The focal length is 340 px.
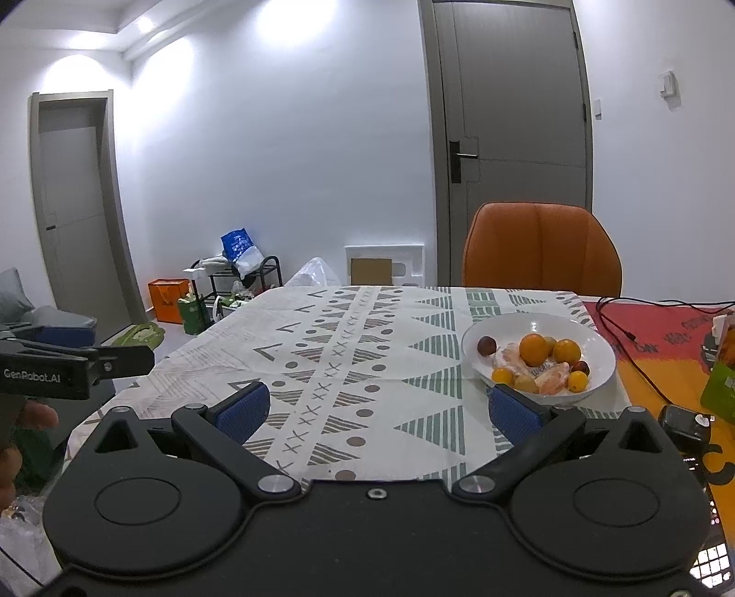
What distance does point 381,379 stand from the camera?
1.433ft

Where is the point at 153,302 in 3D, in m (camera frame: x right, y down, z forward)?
(-1.911, -0.006, 2.465)

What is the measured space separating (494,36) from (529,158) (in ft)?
2.437

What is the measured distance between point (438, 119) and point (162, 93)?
211.1 centimetres

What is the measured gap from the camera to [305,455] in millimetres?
312

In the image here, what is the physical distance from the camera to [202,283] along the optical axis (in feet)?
7.386

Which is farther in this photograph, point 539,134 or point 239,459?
point 539,134

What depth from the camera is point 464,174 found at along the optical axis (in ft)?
5.652

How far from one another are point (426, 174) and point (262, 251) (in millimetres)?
1171

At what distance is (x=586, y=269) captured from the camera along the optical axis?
2.793ft

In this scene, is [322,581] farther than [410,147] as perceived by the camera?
No

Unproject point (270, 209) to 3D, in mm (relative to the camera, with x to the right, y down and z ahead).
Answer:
(-689, -603, 2072)

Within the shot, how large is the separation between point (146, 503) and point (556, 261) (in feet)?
3.372

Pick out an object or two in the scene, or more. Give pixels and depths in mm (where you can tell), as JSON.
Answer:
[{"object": "black cable", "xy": [631, 335]}, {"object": "white bowl", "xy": [597, 348], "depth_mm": 393}]

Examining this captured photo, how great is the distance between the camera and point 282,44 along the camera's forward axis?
163.1 cm

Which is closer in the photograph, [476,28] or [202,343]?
[202,343]

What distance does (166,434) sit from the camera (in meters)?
0.073

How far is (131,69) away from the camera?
6.025 feet
